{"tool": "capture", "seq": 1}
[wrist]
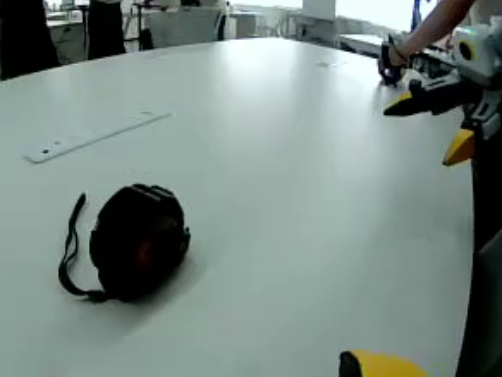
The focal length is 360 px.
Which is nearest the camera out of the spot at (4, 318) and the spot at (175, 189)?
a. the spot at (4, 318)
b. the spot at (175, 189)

a.

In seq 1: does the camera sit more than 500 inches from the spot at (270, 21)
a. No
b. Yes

a.

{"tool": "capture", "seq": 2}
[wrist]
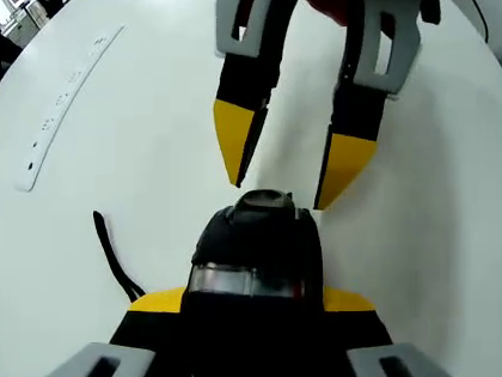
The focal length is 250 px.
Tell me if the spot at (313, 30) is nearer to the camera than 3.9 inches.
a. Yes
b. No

b.

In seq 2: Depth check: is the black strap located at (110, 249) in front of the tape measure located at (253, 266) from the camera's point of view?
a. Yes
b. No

b.

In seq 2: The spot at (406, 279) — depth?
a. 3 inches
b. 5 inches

b.

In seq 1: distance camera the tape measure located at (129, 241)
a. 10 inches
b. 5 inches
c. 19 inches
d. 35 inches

a.

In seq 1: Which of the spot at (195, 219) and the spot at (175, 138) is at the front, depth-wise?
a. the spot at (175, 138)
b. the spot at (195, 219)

b.

